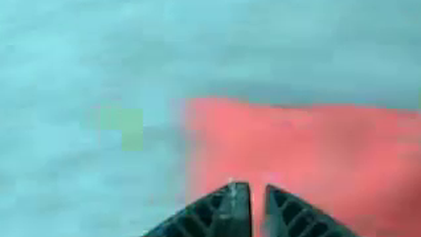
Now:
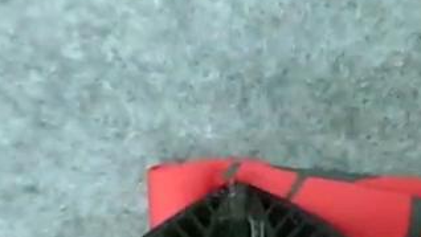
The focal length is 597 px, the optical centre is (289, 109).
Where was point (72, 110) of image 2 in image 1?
[151, 66]
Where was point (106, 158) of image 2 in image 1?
[169, 94]
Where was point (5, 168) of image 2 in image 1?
[112, 101]
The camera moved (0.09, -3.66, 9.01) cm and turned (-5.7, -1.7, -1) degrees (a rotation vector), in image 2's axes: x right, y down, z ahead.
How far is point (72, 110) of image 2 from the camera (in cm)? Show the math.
Match in image 1: (151, 66)
Lens distortion: small
With the camera's turn undone = (151, 66) rotated by (5.7, 1.7, 1) degrees = (169, 4)
Shift in y = 4 − 110 = -106 px
Pixels from centre = 4 − 109 = -105 px
Depth = (focal length × move down − pixels from centre × move ahead) ÷ shift = (597 × (-3.66) − (-105) × 9.01) ÷ (-106) = (-2185.02 − (-946.05)) ÷ (-106) = -1238.97 ÷ (-106) = 11.7 cm
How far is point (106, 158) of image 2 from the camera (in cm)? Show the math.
Match in image 1: (169, 94)
Lens distortion: small
With the camera's turn undone = (169, 94) rotated by (5.7, 1.7, 1) degrees = (187, 33)
Shift in y = 33 − 158 = -125 px
Pixels from centre = 33 − 109 = -76 px
Depth = (focal length × move down − pixels from centre × move ahead) ÷ shift = (597 × (-3.66) − (-76) × 9.01) ÷ (-125) = (-2185.02 − (-684.76)) ÷ (-125) = -1500.26 ÷ (-125) = 12.0 cm
